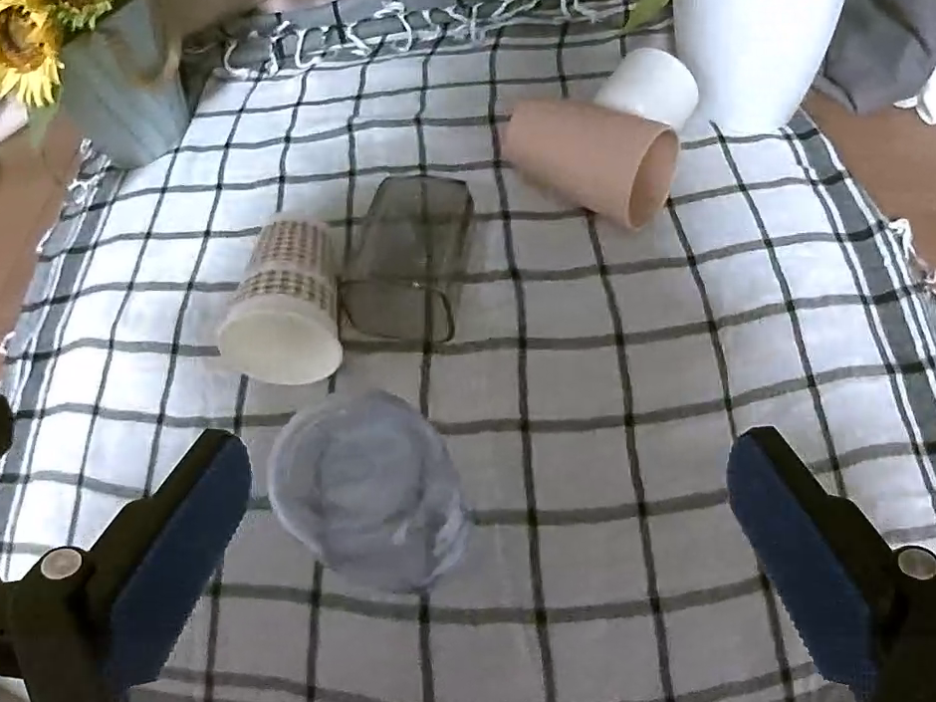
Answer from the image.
For the paper cup @ (286, 305) to get to the pink cup @ (594, 165), it must be dragged across the image to the right.
The white plant pot @ (759, 46) sits, compared with the pink cup @ (594, 165), to the right in the photo.
Moving the paper cup @ (286, 305) over to the white cup @ (644, 86) requires a horizontal shift in the frame to the right.
The vertical direction in the picture that takes the checked cloth @ (629, 374) to the white cup @ (644, 86) is up.
